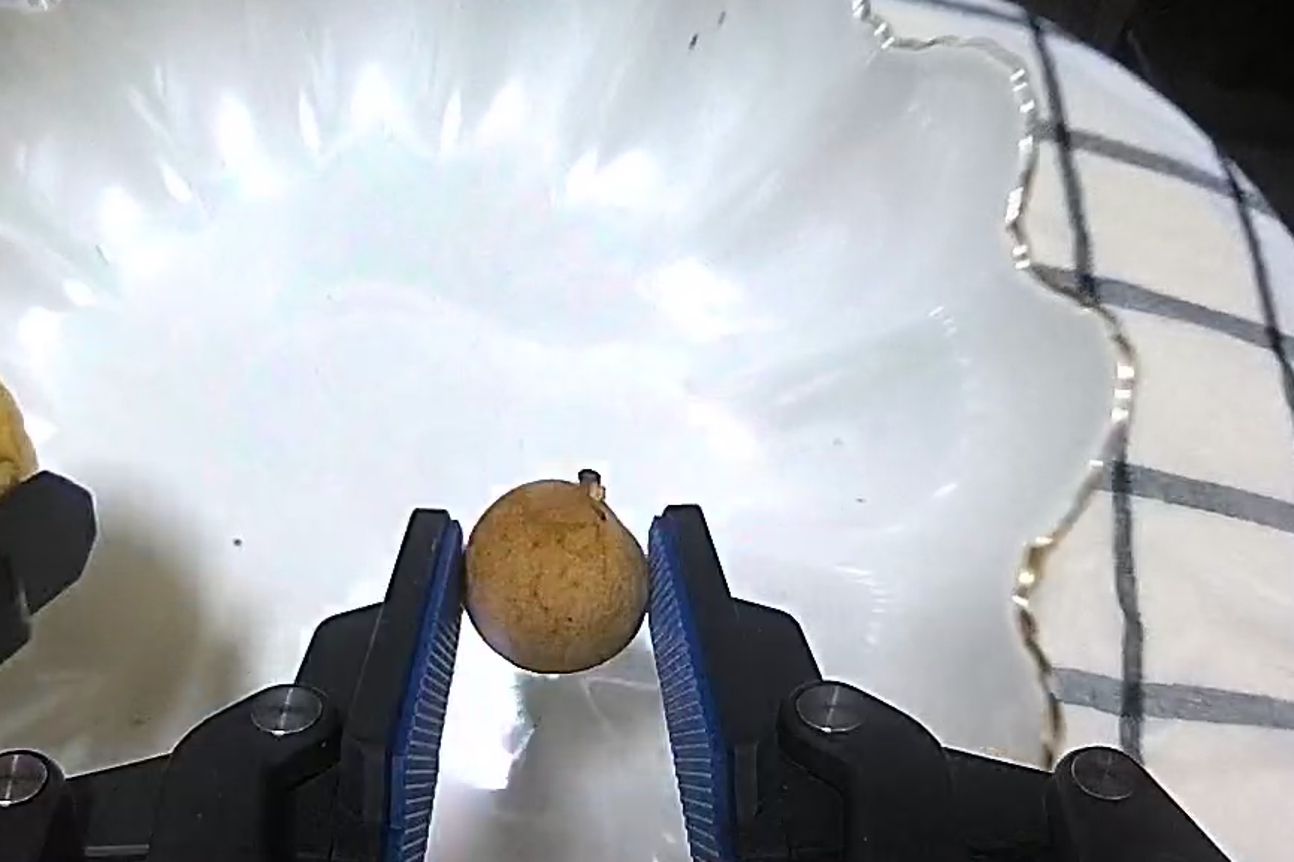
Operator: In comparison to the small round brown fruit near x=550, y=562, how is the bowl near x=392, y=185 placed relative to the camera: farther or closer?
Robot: farther
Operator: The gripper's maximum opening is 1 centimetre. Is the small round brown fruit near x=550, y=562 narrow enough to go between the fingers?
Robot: No.
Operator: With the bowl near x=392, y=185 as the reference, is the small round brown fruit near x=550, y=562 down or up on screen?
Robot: down
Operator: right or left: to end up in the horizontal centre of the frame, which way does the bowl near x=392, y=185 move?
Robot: right
